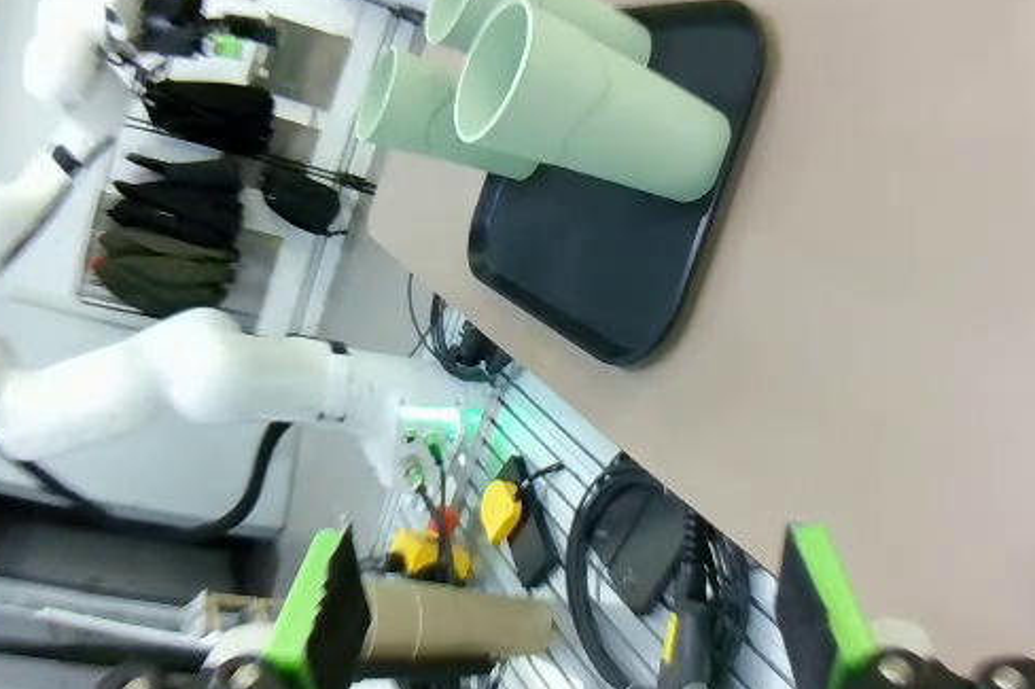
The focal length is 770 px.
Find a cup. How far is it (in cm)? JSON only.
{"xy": [554, 96], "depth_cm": 39.4}
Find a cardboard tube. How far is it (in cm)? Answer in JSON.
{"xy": [423, 620], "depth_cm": 69.0}
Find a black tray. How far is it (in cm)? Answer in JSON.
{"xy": [597, 255], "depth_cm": 57.3}
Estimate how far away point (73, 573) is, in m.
4.244
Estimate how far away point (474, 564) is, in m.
0.921
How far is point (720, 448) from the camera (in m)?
0.430
